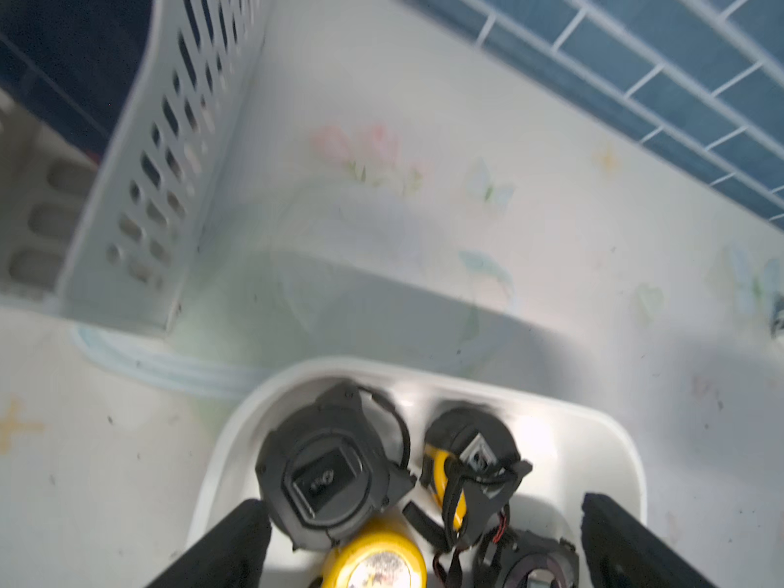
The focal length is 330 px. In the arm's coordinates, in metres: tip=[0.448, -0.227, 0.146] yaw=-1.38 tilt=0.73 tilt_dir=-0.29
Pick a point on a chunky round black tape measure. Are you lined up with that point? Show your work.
Chunky round black tape measure: at (331, 475)
Spot straight below the gripper: (361, 443)
Offset right in the picture ≈ -0.014 m
Offset up in the picture ≈ -0.014 m
Picture right, in the arm's axes = (cos(yaw), sin(yaw)) = (cos(-1.38), sin(-1.38)) = (0.190, -0.982)
Picture up, in the arm's axes = (-sin(yaw), cos(yaw)) = (0.982, 0.190)
Move = offset right × picture right + offset up × picture up = -0.014 × (0.190, -0.982) + (-0.014) × (0.982, 0.190) = (-0.016, 0.011) m
Target = tip + move = (0.448, -0.227) + (-0.016, 0.011) = (0.432, -0.216) m
Length of the move = √((-0.016)² + 0.011²) = 0.019 m
Lined up (within 0.02 m)? 0.019 < 0.02, so yes
